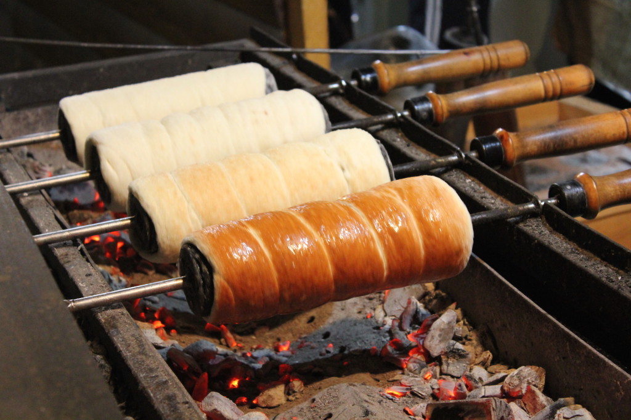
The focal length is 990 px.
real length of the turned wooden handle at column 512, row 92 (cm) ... 18.8
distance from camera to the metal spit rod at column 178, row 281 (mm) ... 830
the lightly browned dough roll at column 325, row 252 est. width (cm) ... 8.4
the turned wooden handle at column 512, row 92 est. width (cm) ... 3.2
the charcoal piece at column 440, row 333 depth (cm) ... 92.3
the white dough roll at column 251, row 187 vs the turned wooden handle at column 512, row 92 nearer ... white dough roll
